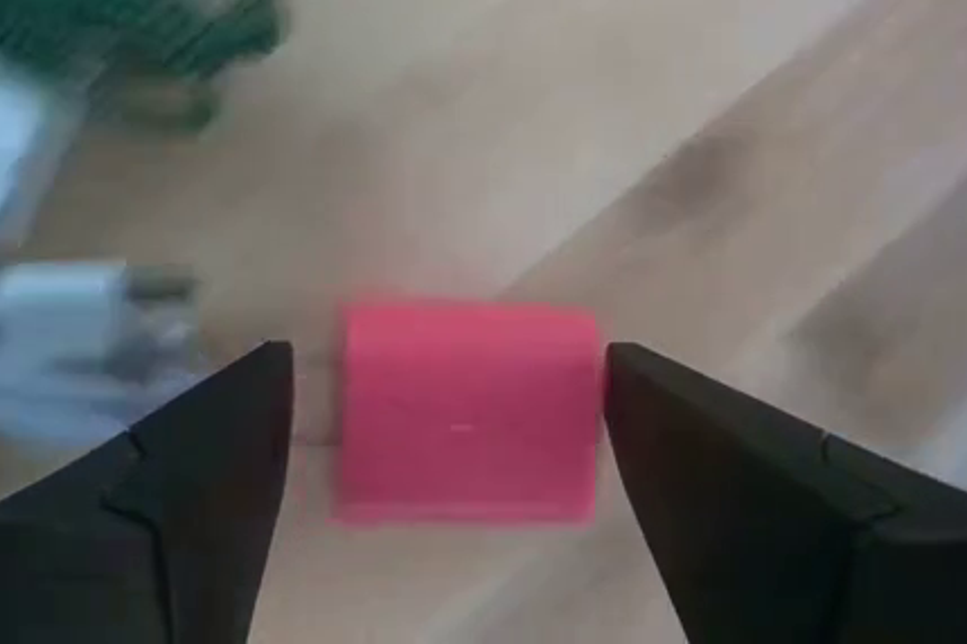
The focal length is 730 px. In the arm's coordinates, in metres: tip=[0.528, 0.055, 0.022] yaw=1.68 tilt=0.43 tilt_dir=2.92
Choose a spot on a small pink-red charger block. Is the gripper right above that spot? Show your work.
Small pink-red charger block: at (472, 374)
Spot straight below the gripper: (452, 367)
Error right in the picture ≈ 0.002 m
Error up in the picture ≈ -0.001 m
Picture right, in the arm's axes = (cos(yaw), sin(yaw)) = (cos(1.68), sin(1.68)) = (-0.109, 0.994)
Picture up, in the arm's axes = (-sin(yaw), cos(yaw)) = (-0.994, -0.109)
Move = error right × picture right + error up × picture up = 0.002 × (-0.109, 0.994) + (-0.001) × (-0.994, -0.109) = (0.001, 0.002) m
Target = tip + move = (0.528, 0.055) + (0.001, 0.002) = (0.529, 0.057) m
Length of the move = √(0.001² + 0.002²) = 0.002 m
Lined up (within 0.02 m)? 0.002 < 0.02, so yes
